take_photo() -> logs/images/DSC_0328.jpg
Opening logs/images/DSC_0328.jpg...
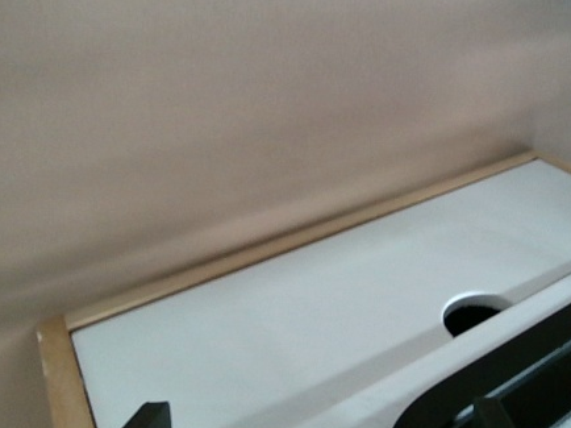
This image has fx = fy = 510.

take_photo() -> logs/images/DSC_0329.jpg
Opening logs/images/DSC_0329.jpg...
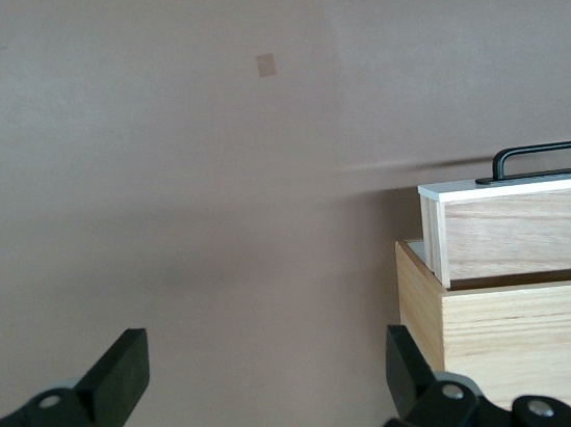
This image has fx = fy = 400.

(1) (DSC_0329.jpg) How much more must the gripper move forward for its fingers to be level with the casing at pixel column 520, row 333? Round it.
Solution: ~22cm
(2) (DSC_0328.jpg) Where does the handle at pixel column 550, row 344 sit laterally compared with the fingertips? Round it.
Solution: right 8cm
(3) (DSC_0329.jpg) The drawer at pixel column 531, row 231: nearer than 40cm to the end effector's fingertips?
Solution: yes
